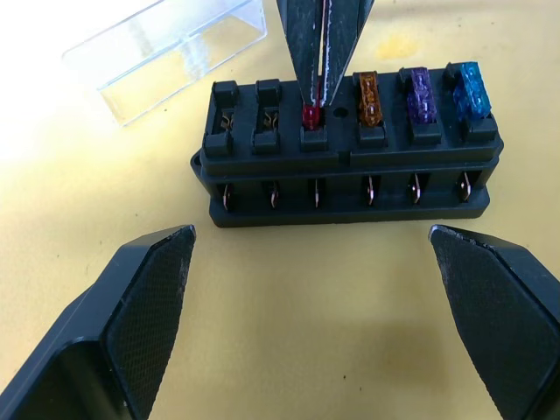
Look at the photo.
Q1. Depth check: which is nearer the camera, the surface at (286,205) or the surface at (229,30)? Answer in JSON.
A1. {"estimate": "surface at (286,205)"}

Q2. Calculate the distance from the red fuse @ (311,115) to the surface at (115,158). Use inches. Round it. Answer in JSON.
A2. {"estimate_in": 4}

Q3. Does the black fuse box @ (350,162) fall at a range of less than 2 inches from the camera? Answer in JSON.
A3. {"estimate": false}

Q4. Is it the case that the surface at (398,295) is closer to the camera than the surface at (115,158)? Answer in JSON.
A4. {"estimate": true}

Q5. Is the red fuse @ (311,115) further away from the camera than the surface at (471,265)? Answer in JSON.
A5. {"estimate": true}

